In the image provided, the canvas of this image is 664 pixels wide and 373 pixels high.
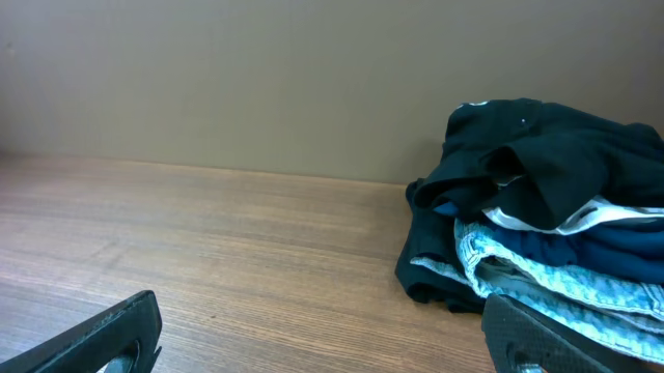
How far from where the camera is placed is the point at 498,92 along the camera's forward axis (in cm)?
51.6

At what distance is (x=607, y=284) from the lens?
288 mm

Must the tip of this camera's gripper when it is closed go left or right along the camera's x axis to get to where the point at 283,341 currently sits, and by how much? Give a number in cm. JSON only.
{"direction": "left", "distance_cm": 4.2}

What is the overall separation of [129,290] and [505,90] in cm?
57.9

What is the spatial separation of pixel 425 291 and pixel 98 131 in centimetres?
77.9

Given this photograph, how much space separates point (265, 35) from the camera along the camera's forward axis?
564 millimetres

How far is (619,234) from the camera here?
27.5 cm

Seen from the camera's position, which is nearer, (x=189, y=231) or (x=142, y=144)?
(x=189, y=231)

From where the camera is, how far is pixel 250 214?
1.746 feet

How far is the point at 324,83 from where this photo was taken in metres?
0.577

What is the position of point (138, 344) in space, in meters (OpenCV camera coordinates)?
(-0.047, 0.040, 0.083)

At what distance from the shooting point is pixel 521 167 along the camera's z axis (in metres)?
0.308

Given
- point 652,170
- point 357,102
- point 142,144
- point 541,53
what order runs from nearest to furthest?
point 652,170 < point 541,53 < point 357,102 < point 142,144

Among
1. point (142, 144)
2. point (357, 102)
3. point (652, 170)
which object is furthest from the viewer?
point (142, 144)

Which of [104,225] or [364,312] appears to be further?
[104,225]

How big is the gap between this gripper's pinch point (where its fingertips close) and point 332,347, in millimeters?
239

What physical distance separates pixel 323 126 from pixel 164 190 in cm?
31.7

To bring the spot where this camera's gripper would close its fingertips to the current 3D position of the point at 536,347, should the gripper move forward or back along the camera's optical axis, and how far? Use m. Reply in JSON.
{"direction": "back", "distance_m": 0.021}

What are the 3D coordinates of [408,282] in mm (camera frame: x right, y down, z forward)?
(84, 102, 353)

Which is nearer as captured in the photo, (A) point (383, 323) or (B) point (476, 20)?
(A) point (383, 323)

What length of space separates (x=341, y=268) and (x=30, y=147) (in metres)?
0.896

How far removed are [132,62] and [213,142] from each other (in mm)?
214

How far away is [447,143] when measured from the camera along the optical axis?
1.399 ft

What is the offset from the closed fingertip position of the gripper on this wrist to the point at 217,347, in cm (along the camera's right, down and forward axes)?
(-10.2, 11.4, 21.3)

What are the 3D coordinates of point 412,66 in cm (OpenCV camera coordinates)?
(13.2, -18.8, 53.0)

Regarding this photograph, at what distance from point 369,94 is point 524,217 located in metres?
0.341

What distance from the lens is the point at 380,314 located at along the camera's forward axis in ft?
1.117
